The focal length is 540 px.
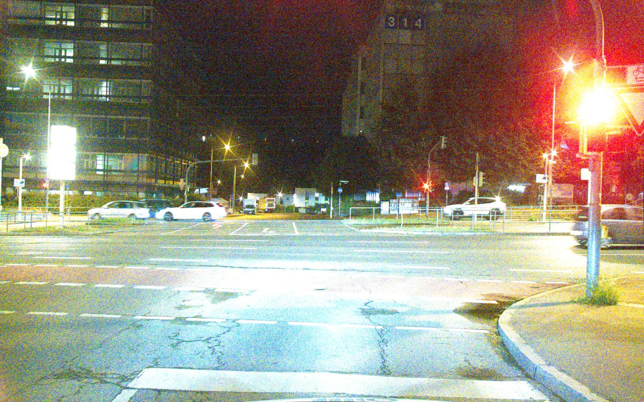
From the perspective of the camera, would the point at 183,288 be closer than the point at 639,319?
No

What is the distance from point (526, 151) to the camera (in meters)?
50.5

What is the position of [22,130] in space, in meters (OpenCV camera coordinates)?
(-32.79, -6.90, 58.26)

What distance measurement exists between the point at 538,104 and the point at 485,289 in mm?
44225

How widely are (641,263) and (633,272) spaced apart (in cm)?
194

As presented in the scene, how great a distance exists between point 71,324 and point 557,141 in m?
49.9

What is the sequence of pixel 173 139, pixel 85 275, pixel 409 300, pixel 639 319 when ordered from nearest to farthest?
1. pixel 639 319
2. pixel 409 300
3. pixel 85 275
4. pixel 173 139

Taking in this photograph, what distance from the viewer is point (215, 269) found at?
11929 millimetres

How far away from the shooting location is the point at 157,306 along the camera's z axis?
764cm

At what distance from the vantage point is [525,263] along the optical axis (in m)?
14.3

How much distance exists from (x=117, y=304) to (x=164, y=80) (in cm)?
5704

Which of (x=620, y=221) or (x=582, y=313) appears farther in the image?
(x=620, y=221)

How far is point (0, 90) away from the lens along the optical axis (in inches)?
2484

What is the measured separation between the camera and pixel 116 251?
1570 cm

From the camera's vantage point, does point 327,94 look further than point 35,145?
No

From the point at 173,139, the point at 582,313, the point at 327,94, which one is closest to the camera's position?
the point at 582,313

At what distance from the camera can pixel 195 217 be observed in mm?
39658

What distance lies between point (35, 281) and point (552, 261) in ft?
41.2

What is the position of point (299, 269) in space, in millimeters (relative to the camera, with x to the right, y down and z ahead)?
(-647, 1556, 12391)

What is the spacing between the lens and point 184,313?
7422 millimetres

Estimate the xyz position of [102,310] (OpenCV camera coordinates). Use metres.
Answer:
(-3.06, 1.47, 7.37)

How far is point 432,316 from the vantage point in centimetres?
760

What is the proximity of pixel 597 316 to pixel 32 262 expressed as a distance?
39.7 feet
